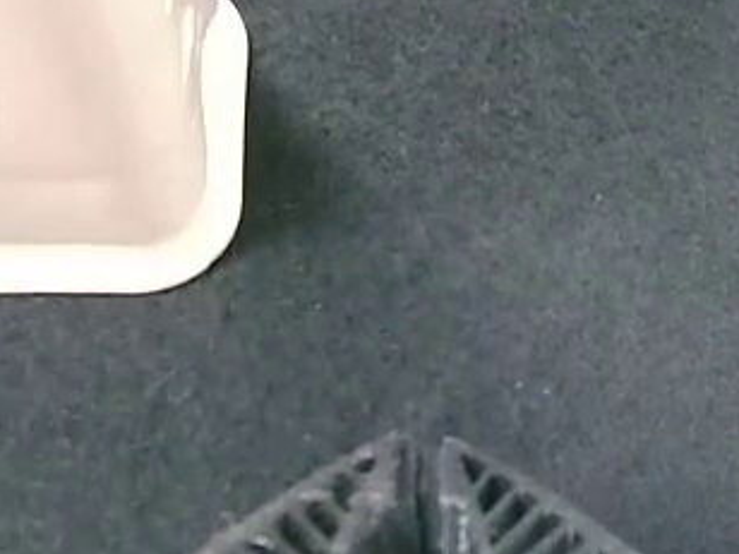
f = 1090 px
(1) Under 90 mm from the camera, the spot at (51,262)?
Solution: no
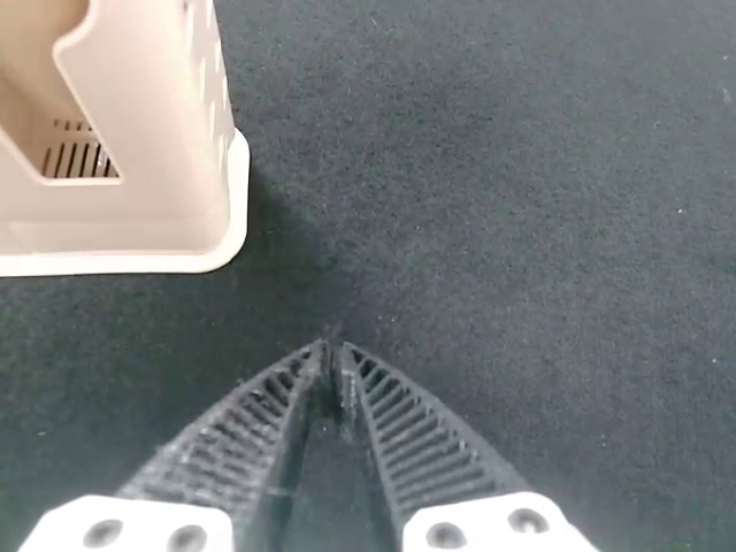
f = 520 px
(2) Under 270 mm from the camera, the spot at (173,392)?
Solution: yes
